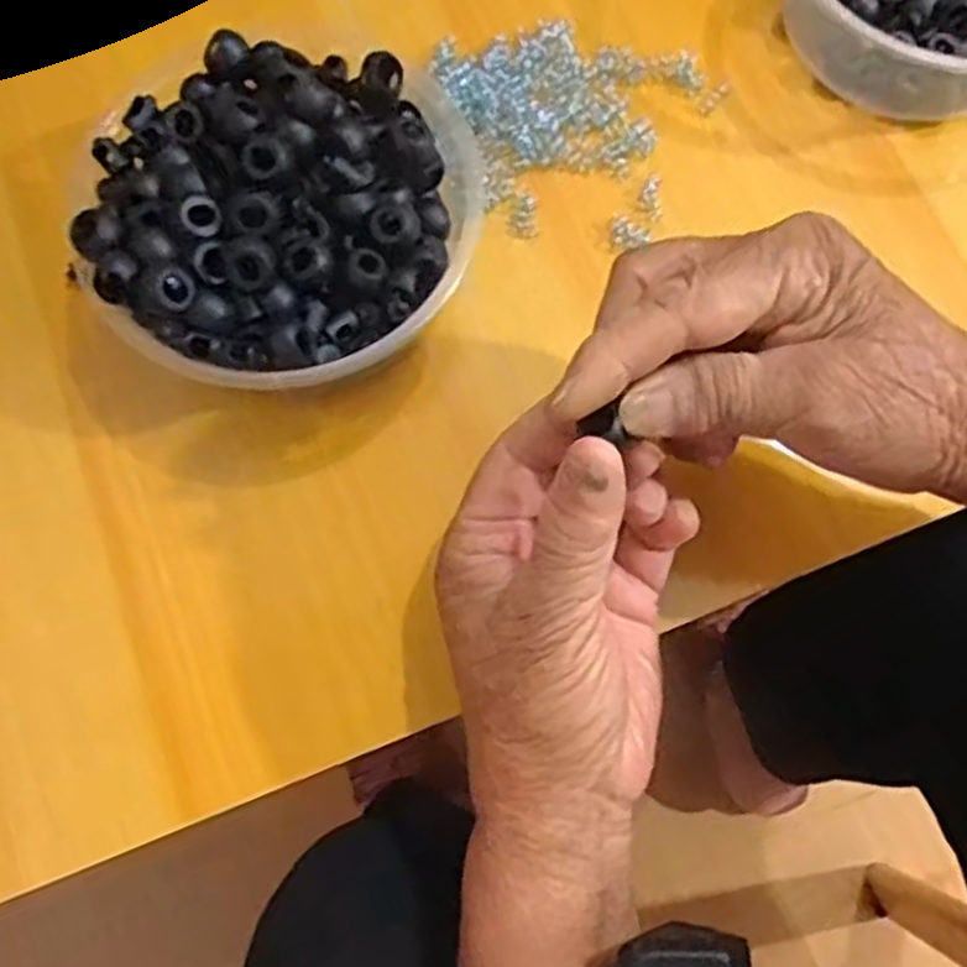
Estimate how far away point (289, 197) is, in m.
0.293
